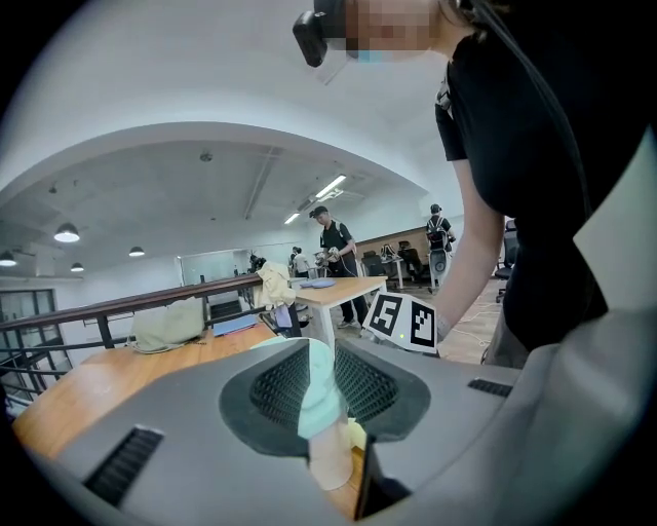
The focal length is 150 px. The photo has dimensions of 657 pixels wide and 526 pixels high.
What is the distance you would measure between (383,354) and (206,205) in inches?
217.49

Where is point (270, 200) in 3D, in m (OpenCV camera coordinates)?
(-1.814, -2.077, 4.714)

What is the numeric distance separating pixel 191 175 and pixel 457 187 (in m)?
5.508

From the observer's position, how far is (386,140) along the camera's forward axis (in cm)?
198.0

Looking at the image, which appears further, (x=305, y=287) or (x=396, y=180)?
(x=396, y=180)

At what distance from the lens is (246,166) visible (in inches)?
110.19

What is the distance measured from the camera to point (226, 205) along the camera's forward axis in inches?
166.45

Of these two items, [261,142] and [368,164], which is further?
[368,164]

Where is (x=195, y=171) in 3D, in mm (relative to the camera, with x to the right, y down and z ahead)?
(-2678, -1918, 2334)

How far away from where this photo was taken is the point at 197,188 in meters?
2.902

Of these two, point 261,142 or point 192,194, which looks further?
point 192,194

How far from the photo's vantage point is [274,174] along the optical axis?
10.996 feet

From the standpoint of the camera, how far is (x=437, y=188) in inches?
106.39

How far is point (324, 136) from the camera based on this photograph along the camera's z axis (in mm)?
1279

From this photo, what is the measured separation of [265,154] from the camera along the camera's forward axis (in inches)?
99.72

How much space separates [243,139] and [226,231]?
431.4 cm

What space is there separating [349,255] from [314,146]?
135.6cm
